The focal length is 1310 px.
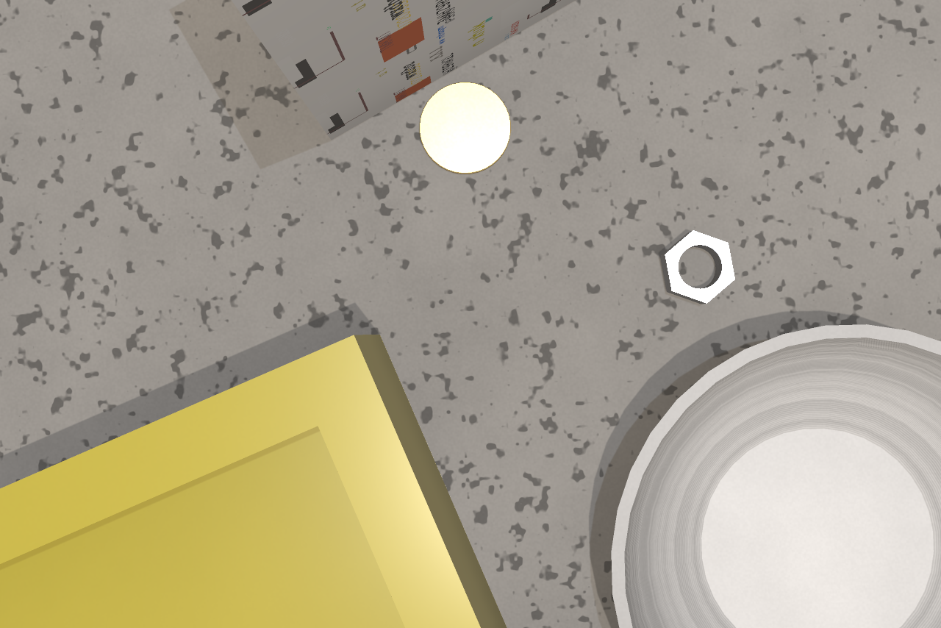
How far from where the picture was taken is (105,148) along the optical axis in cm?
33.5

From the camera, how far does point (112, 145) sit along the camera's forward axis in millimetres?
335

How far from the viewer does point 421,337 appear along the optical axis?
334mm

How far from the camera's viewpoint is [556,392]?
334 millimetres

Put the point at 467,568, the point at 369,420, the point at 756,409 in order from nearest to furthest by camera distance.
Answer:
the point at 369,420 < the point at 467,568 < the point at 756,409

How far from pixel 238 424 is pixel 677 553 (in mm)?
123

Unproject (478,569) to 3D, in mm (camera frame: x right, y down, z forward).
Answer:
(2, 63, 321)

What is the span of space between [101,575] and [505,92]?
6.28 inches

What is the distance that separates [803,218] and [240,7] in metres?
0.182

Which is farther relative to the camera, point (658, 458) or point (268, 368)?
point (268, 368)

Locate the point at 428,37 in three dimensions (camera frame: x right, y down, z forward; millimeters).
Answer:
(-9, -60, 286)

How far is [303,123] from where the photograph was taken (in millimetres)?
335

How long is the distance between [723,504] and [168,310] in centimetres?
14.9

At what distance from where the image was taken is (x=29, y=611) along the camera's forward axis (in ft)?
1.084

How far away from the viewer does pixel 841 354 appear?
31.1 cm

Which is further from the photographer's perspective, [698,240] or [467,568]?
[698,240]

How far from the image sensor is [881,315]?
0.335 metres
